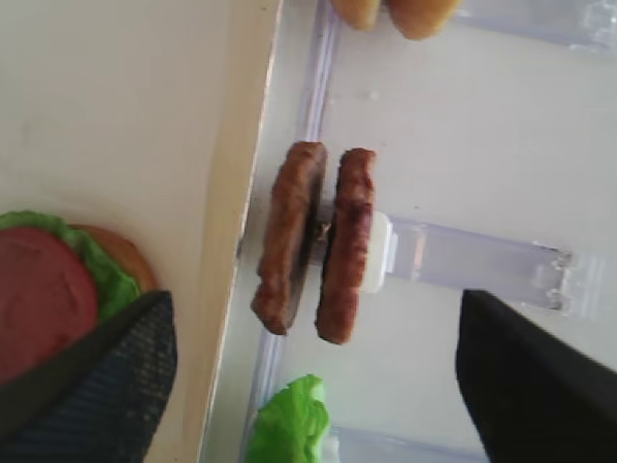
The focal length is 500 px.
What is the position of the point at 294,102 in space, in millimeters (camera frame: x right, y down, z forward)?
(-8, -73, 285)

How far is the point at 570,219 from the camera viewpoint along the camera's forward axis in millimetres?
284

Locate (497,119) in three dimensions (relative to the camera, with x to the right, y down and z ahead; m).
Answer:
(0.106, -0.063, 0.281)

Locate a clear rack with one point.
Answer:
[468,260]

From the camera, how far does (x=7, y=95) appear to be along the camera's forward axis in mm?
284

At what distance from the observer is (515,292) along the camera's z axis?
28.7cm

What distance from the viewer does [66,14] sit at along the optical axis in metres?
0.279

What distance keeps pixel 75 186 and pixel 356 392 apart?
0.198 meters

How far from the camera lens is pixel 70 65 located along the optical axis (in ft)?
0.923

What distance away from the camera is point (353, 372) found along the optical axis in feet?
0.962

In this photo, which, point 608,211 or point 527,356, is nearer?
point 527,356

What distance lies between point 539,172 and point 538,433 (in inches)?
8.98

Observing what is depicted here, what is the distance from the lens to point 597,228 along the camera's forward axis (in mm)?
283

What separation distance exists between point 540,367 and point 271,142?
22.3cm

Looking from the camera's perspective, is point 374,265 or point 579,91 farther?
point 579,91

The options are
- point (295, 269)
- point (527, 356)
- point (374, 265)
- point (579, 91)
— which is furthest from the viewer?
point (579, 91)

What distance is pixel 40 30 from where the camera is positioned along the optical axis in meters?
0.280

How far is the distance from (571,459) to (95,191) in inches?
10.68
